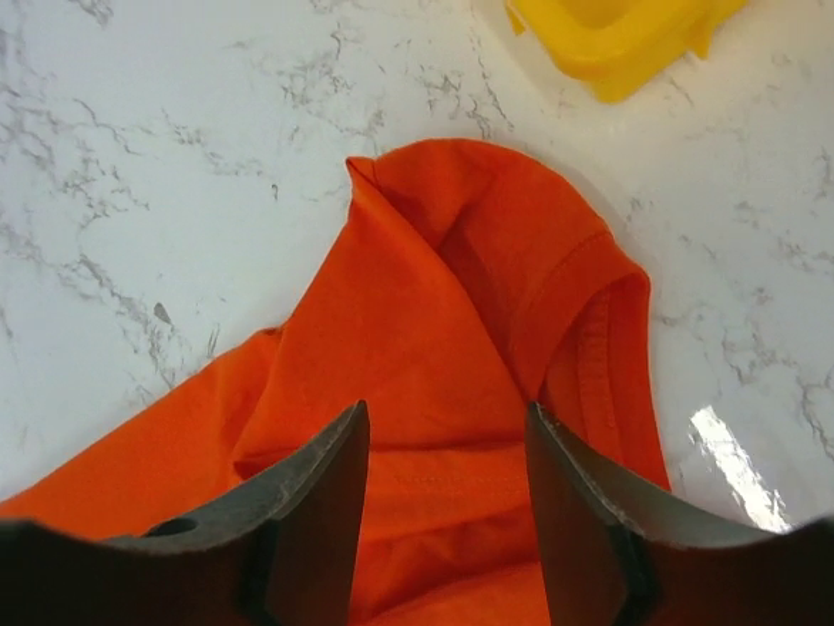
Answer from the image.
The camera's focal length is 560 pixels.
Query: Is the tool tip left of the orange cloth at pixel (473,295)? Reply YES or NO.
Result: YES.
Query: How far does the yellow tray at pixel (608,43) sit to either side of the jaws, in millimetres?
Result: 50 mm to the right.
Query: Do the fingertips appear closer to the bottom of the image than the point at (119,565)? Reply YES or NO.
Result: NO.
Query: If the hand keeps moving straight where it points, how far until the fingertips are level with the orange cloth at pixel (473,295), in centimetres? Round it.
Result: 9 cm.
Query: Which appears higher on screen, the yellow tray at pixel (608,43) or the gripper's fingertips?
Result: The yellow tray at pixel (608,43).
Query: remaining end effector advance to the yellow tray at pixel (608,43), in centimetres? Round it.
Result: 10 cm.
